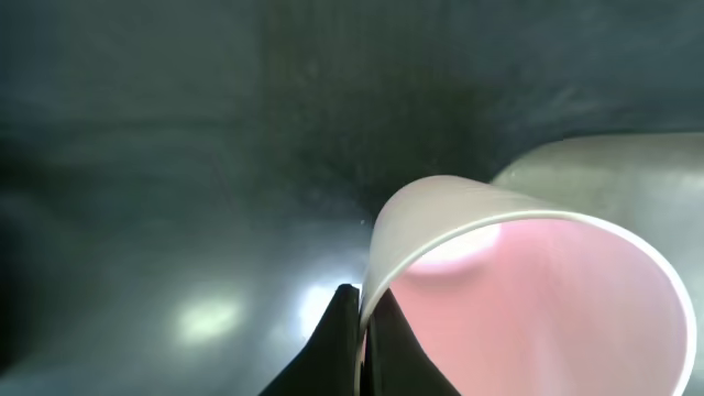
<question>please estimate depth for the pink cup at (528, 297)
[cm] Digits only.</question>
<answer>14</answer>
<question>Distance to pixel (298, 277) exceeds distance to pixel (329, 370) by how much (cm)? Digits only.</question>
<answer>15</answer>
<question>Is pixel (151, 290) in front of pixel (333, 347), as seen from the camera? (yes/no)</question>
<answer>no</answer>
